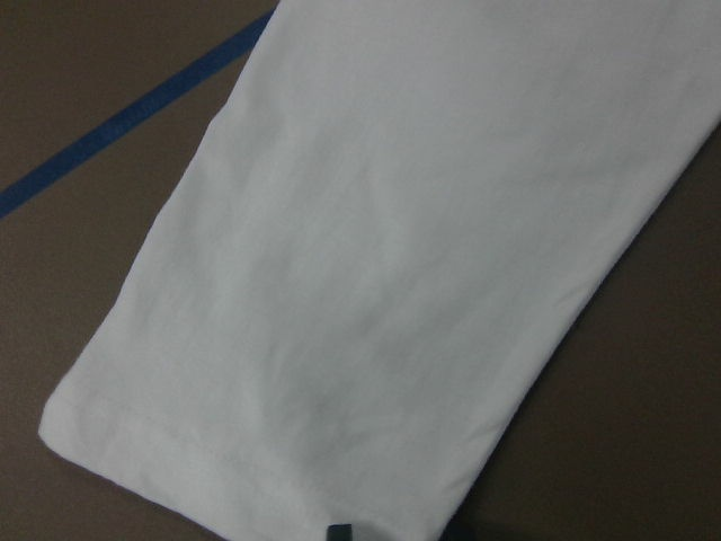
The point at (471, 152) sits 18 cm from the camera.
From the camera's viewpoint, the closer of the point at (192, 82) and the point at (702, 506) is the point at (702, 506).
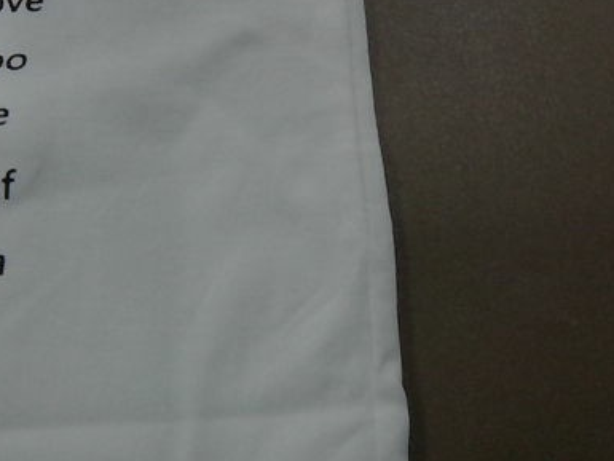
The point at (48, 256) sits 20 cm from the camera.
